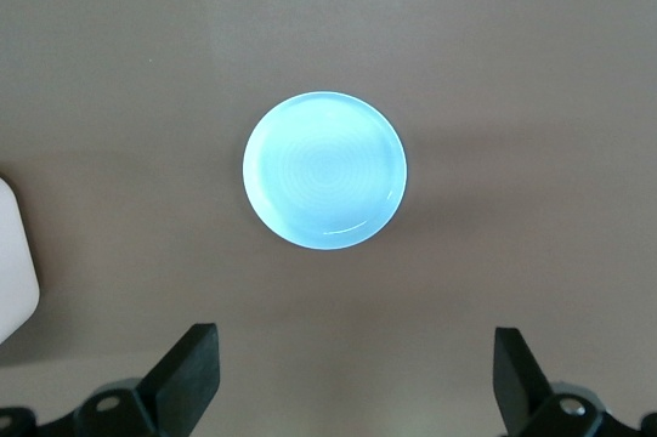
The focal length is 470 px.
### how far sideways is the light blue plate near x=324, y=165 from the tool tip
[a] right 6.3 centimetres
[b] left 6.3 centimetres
[b] left 6.3 centimetres

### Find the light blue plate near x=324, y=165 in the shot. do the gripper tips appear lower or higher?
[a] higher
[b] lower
[b] lower

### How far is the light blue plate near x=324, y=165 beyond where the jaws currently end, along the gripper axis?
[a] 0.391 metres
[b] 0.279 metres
[a] 0.391 metres

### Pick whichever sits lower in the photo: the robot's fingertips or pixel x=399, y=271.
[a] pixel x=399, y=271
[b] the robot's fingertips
[b] the robot's fingertips

